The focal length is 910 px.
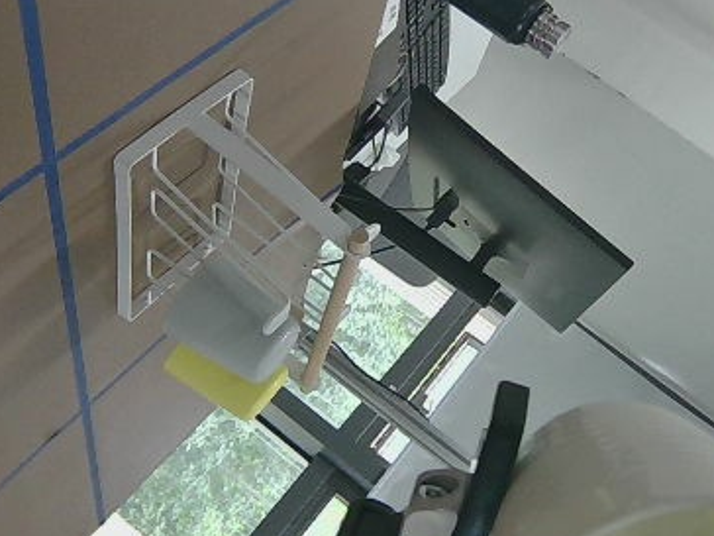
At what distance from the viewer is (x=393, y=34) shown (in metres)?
1.069

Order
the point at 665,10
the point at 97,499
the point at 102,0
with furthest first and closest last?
1. the point at 665,10
2. the point at 97,499
3. the point at 102,0

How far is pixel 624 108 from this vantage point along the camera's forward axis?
2.334m

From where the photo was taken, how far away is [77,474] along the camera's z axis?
1.030 m

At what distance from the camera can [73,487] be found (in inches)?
41.51

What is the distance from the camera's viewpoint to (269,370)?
0.713 m

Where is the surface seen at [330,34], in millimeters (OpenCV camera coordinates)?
(-24, -210, 816)

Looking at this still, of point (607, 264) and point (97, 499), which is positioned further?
point (97, 499)

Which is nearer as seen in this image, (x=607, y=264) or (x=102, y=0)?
(x=102, y=0)

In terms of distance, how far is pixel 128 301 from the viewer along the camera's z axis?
807 mm

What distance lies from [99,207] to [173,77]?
111 millimetres

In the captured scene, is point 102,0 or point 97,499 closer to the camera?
point 102,0

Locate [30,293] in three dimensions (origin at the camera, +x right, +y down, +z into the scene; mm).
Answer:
(-234, 18, 679)

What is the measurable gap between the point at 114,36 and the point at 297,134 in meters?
0.366

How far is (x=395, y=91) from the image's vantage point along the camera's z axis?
136.7cm

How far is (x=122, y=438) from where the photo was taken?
108.5cm

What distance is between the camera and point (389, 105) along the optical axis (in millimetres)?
1266

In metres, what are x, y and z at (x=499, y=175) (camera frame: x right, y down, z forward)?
(0.162, -0.105, 1.030)

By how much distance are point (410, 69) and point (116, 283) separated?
0.719 m

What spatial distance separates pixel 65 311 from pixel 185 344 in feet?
0.355

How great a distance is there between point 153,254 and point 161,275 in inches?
2.68

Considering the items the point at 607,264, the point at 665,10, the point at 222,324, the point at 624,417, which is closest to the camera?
the point at 624,417

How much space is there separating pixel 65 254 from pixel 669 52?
2.121 metres
